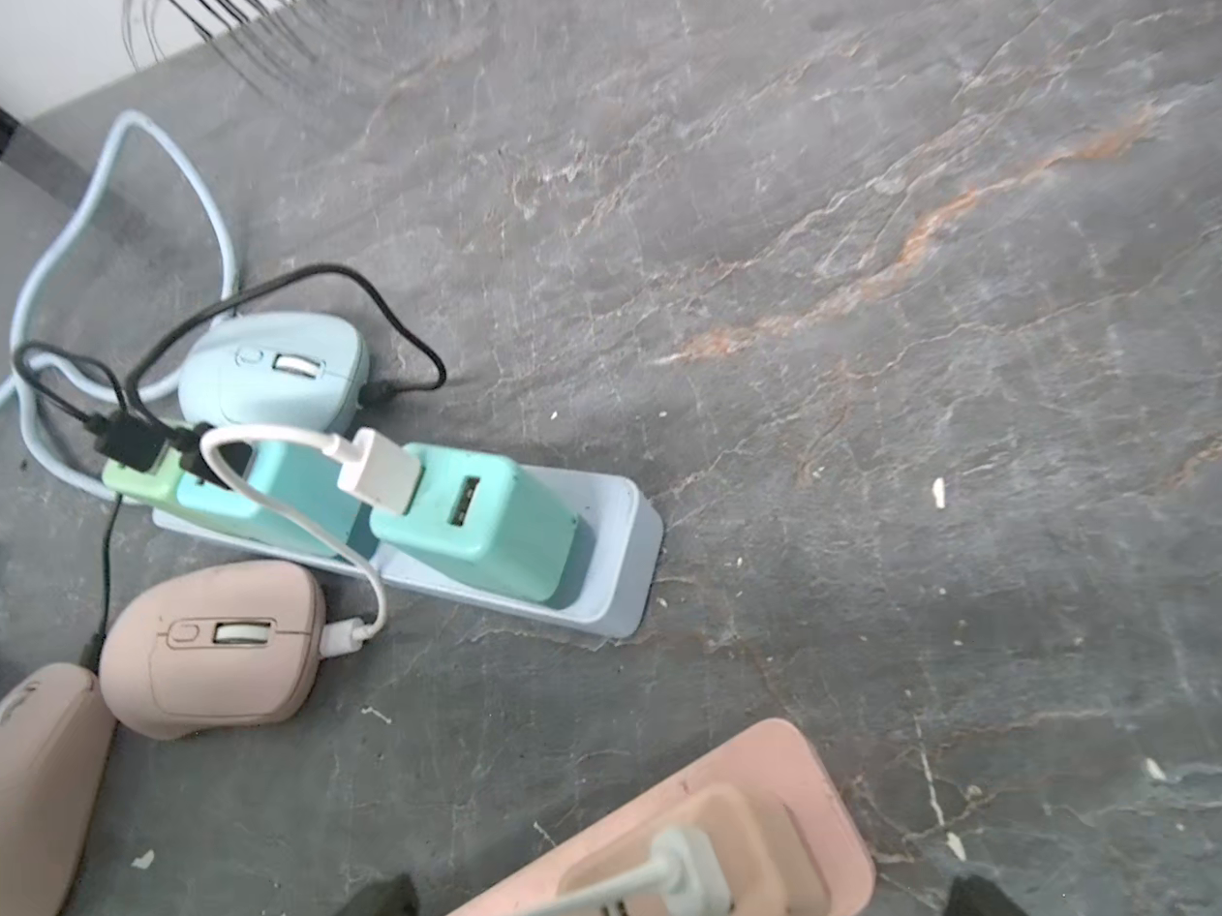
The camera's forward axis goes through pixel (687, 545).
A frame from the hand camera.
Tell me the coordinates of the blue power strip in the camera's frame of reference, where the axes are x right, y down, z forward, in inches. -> (-0.7, 0.3, 7.5)
